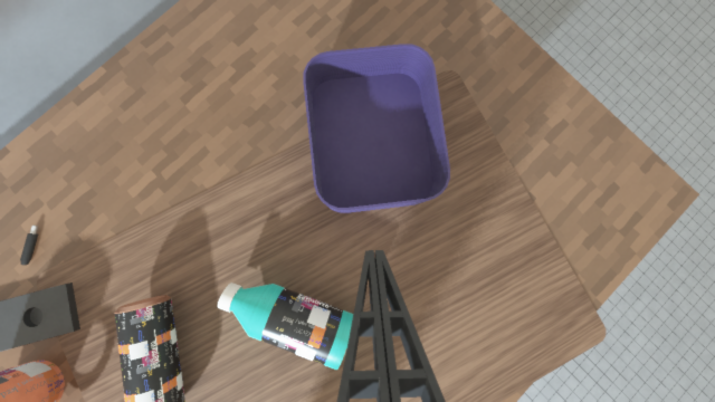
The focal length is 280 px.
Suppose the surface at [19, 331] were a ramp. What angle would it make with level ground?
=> 0°.
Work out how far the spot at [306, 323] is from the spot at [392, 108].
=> 29.0 cm.
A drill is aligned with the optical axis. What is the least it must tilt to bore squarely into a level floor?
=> 5°.
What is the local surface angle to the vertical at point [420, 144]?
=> 90°.
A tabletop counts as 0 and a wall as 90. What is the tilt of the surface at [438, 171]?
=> 90°.
